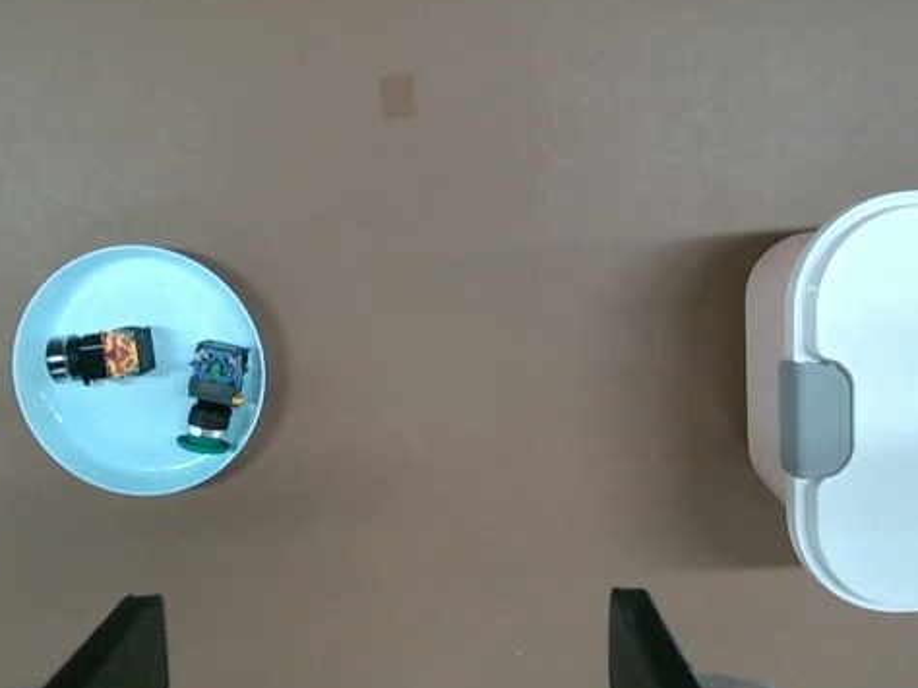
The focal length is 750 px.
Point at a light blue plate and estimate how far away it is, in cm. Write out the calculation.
Location: (113, 431)
Opposite edges: (14, 371), (264, 371)
Apparent size = 264 − 14 = 250 px
Real size ≈ 18.4 cm
Depth = focal length × real size ÷ apparent size = 750 × 18.4 ÷ 250 = 55.2 cm
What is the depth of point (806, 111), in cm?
53.9
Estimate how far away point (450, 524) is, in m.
0.576
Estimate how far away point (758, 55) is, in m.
0.534
